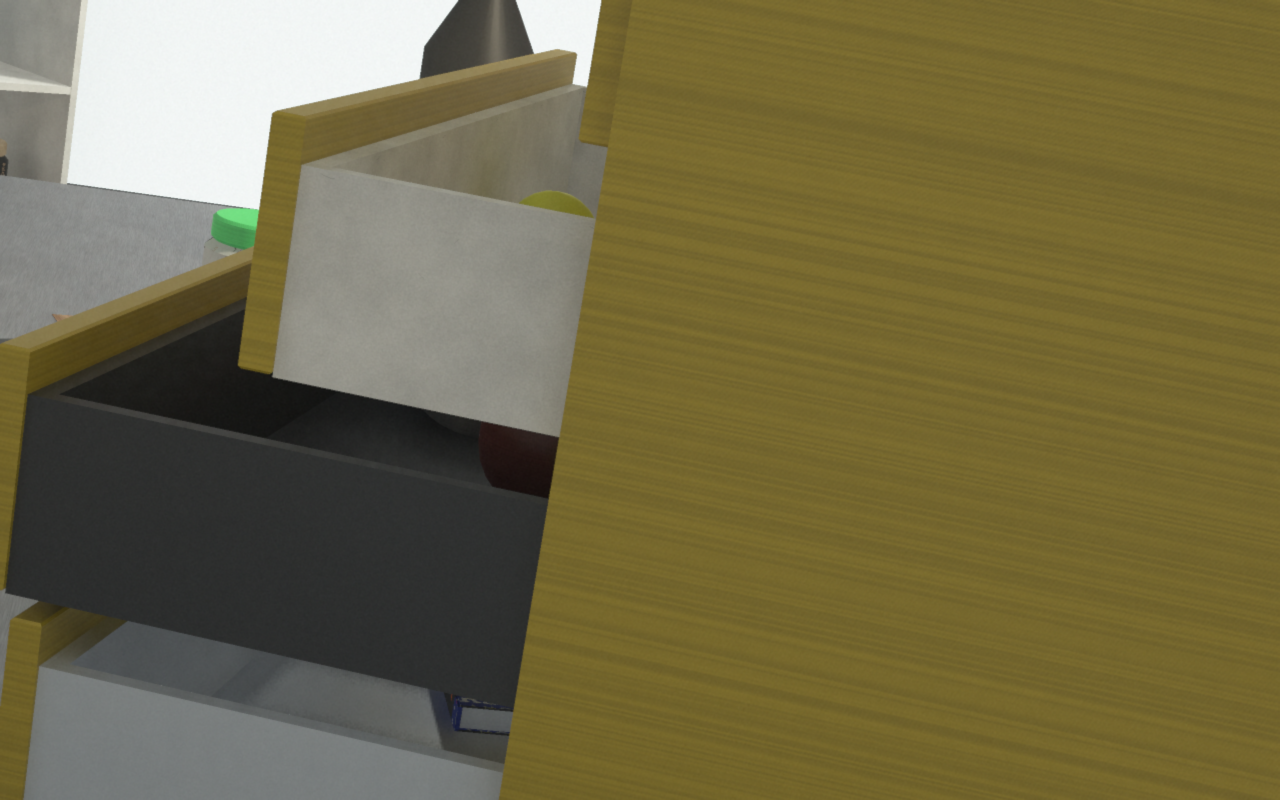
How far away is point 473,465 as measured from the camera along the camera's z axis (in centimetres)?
108.1

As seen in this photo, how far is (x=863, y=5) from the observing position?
2.349 ft

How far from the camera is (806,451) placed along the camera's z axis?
0.747 meters

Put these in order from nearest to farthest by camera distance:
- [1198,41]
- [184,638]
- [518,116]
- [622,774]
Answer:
1. [1198,41]
2. [622,774]
3. [184,638]
4. [518,116]

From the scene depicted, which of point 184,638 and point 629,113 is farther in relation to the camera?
point 184,638

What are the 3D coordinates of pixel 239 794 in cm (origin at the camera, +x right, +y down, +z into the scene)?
(-14.2, 14.0, 81.7)

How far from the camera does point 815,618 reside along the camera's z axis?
0.757 metres

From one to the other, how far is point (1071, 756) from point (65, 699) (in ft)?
1.161

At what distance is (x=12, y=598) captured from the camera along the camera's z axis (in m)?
1.109

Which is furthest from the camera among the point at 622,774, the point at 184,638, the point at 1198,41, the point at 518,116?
the point at 518,116

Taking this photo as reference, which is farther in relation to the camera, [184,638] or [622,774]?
[184,638]

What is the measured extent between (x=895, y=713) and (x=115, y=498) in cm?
28.0

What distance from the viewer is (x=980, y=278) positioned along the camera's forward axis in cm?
72.6

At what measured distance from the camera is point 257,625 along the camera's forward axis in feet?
2.635

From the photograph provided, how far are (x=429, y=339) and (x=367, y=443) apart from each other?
12.69 inches

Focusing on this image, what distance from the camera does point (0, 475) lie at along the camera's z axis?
80.7 cm

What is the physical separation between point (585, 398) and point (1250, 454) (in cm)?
21.3

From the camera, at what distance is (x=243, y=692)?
3.343 feet

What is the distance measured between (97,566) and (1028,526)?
0.324 meters

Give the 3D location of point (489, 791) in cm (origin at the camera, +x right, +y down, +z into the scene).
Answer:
(-5.2, 13.6, 80.0)

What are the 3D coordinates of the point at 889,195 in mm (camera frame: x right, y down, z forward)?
(79, -65, 726)

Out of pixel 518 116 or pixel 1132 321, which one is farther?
pixel 518 116

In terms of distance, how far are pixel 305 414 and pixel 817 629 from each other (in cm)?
43.0
